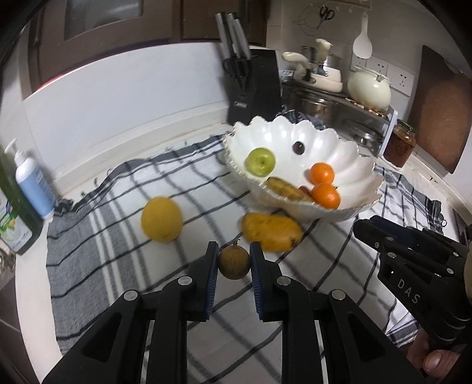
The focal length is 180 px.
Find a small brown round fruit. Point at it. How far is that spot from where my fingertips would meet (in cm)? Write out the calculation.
Where the fingertips would meet: pixel (233, 247), depth ≈ 13.1 cm
Small brown round fruit: pixel (233, 264), depth ≈ 10.3 cm
Ahead = object depth − fingertip depth = 10.3 − 13.1 = -2.8 cm
Right of the fingertips ≈ 0.0 cm
Down from the fingertips ≈ 0.3 cm
Total distance = √(ahead² + right² + down²) = √((-2.8)² + 0.0² + 0.3²) = 2.8 cm
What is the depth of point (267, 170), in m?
0.293
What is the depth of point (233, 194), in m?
0.291
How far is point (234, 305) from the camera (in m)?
0.171
